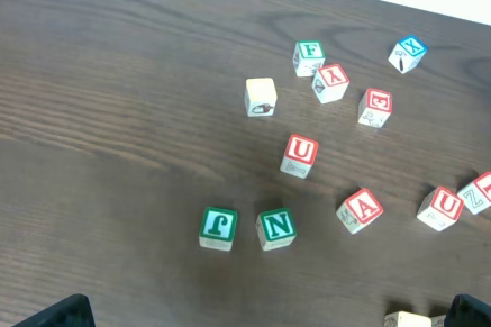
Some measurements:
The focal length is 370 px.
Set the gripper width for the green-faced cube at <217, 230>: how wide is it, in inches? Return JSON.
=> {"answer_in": 1.1}
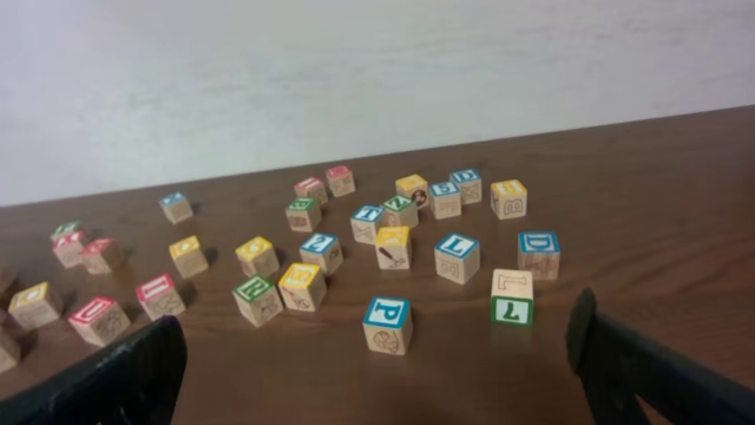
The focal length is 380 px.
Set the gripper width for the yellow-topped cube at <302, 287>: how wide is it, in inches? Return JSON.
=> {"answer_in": 1.6}
